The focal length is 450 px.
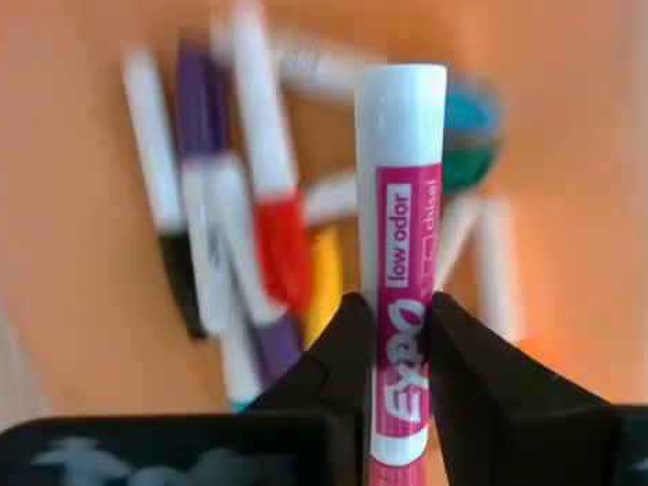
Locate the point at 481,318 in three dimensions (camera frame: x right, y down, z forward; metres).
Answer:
(0.056, 0.027, 0.156)

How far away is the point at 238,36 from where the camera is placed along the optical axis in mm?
125

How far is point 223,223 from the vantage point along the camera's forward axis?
0.448ft

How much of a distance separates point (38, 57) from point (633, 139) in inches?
7.41

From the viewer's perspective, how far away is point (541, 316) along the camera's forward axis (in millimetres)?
160

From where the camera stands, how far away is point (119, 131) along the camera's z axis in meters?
0.146

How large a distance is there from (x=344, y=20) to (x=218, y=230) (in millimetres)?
72

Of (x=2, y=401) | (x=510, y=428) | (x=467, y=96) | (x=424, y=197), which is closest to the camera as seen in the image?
(x=510, y=428)

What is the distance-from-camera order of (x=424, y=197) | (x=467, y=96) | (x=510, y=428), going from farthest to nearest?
(x=467, y=96), (x=424, y=197), (x=510, y=428)

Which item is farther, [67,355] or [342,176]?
[67,355]

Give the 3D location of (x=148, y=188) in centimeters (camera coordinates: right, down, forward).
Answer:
(-5.1, -1.6, 13.8)

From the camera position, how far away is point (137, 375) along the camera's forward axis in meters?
0.170

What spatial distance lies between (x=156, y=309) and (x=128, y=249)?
0.075ft

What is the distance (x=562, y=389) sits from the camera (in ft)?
0.202

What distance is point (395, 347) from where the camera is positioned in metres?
0.093

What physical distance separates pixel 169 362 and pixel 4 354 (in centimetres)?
5.8

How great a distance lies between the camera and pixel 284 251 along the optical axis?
135mm

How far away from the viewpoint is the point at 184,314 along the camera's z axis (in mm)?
151

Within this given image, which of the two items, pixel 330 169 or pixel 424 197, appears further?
pixel 330 169

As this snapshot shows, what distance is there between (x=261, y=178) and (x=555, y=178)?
0.315ft

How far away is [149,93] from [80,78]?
2.7 cm

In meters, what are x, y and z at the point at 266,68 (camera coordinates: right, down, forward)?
(-0.015, -0.048, 0.126)
